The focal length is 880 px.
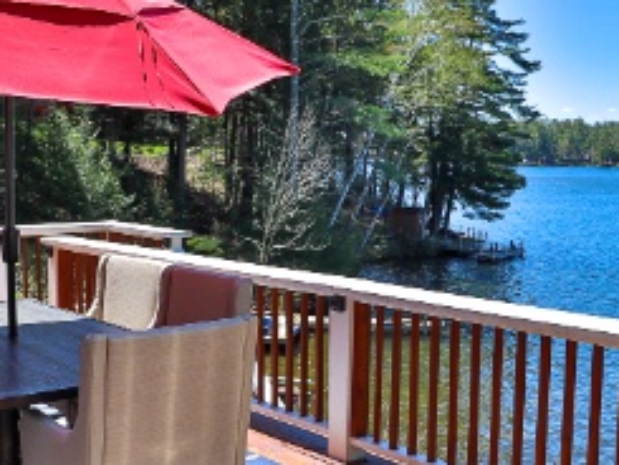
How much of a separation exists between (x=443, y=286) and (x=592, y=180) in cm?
5562

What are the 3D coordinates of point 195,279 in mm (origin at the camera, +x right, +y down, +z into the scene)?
(-514, 214, 3988)

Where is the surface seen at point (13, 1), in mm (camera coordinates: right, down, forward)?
(-951, -741, 2875)

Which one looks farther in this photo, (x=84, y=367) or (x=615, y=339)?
(x=615, y=339)

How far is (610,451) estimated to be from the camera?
43.2ft

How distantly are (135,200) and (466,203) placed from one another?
47.9 feet

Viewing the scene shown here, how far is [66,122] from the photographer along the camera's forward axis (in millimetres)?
20040

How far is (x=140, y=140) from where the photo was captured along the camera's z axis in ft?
80.2

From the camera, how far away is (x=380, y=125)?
23.6 m

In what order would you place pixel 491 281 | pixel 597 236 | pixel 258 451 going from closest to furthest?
pixel 258 451
pixel 491 281
pixel 597 236

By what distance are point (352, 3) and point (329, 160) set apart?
13.7ft

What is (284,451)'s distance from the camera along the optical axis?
14.2ft

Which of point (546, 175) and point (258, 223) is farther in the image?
point (546, 175)

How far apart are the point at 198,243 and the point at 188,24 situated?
1798cm

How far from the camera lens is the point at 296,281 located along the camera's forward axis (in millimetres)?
4251

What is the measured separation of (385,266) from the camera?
27.4 metres

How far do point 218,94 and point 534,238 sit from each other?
1411 inches

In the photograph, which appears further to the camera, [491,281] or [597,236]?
[597,236]

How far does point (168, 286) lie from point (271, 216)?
1681cm

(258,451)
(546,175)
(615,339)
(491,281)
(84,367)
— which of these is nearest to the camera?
(84,367)

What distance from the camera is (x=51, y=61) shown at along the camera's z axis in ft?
9.19

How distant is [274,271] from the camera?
177 inches

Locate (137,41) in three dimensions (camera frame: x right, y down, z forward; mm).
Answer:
(-591, -654, 3070)
